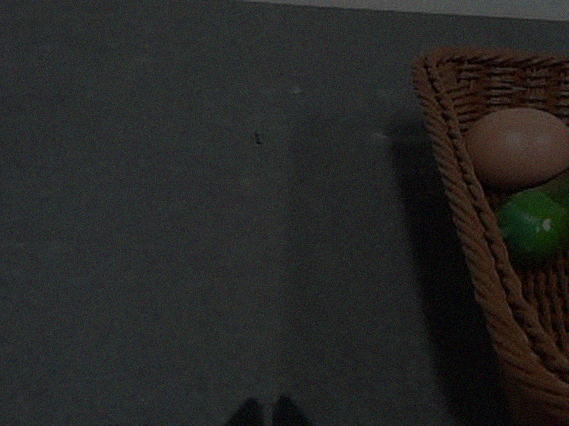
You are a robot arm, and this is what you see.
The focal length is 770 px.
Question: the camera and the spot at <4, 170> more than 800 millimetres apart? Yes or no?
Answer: no

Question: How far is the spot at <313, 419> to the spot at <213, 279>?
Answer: 95 millimetres

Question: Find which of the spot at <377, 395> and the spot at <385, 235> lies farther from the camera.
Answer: the spot at <385, 235>

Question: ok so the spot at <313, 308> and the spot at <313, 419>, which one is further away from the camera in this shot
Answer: the spot at <313, 308>

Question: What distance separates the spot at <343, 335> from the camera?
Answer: 330 millimetres

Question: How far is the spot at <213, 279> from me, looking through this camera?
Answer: 356 millimetres

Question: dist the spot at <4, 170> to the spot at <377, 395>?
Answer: 250 millimetres

